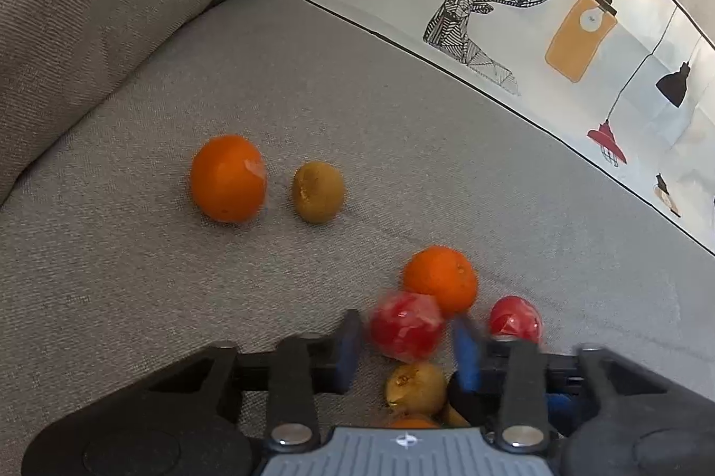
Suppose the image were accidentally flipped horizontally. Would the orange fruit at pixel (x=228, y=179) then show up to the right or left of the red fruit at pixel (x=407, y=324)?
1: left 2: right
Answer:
2
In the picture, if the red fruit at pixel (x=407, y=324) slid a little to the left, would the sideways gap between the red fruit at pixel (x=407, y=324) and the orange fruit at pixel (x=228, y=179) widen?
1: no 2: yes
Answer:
1
